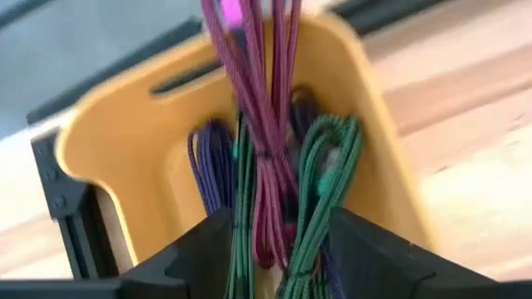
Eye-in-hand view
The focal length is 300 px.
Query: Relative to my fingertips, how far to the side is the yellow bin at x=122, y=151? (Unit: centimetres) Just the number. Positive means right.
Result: -8.8
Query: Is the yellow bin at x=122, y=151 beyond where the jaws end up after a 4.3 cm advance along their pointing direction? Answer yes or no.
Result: yes
